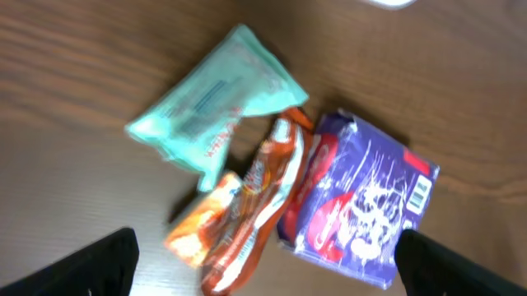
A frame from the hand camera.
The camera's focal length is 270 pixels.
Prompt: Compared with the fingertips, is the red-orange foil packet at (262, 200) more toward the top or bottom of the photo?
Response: Top.

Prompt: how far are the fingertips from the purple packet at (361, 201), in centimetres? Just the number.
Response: 15.0

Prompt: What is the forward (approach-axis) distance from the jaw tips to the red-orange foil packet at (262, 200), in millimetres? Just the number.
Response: 101

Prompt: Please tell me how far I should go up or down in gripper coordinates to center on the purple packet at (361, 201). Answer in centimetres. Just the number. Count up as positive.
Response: -6.5

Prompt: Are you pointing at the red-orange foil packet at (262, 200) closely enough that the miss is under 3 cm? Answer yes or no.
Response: No.

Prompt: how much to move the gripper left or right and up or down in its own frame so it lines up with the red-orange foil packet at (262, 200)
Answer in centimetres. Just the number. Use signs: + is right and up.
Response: [-0.2, -5.7]

